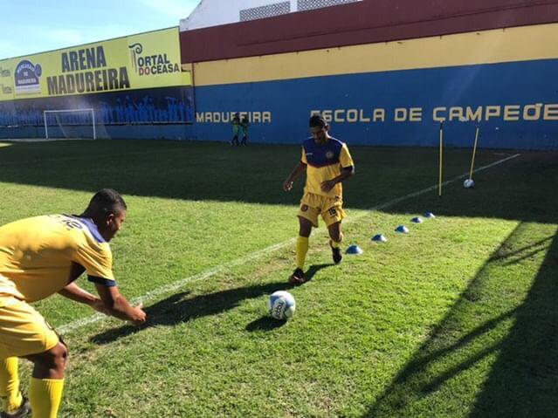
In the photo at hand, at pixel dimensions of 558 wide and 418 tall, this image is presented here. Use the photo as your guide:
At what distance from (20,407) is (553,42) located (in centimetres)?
2030

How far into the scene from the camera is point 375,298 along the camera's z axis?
4.37 m

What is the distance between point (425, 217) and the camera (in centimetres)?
759

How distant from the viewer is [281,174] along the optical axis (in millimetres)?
12820

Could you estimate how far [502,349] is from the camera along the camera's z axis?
339 centimetres

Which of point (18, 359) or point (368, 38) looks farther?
point (368, 38)

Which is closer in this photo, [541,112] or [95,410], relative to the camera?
[95,410]

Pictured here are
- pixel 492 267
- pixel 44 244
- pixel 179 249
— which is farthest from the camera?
pixel 179 249

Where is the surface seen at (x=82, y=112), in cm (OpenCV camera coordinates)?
(-1494, -737, 3458)

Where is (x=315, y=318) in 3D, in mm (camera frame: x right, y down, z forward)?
(321, 962, 3974)

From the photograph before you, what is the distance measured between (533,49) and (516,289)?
1676cm

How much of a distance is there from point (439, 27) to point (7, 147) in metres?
23.8

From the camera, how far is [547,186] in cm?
1006

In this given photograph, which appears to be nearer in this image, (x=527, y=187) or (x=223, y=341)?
(x=223, y=341)

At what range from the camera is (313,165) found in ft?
16.7

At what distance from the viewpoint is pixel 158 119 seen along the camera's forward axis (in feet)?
98.8

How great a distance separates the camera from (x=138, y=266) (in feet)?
17.9

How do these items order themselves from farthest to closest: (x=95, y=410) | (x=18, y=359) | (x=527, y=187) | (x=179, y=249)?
(x=527, y=187)
(x=179, y=249)
(x=18, y=359)
(x=95, y=410)

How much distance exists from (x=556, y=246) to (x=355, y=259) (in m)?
2.61

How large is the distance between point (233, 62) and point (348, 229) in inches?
849

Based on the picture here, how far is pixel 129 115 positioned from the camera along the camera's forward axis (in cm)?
3164

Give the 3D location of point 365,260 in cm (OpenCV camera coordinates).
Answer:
(105, 62, 550)

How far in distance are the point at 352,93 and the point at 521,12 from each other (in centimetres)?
769
